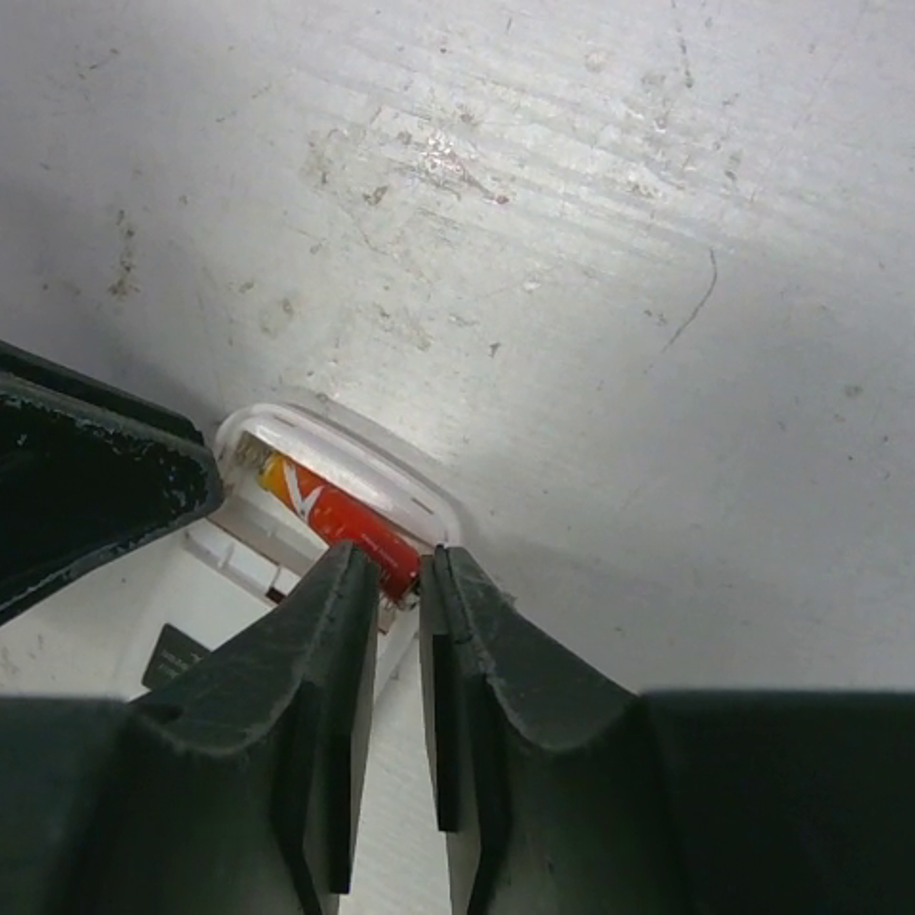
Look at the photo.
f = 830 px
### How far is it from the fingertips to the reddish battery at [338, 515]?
~0.9 inches.

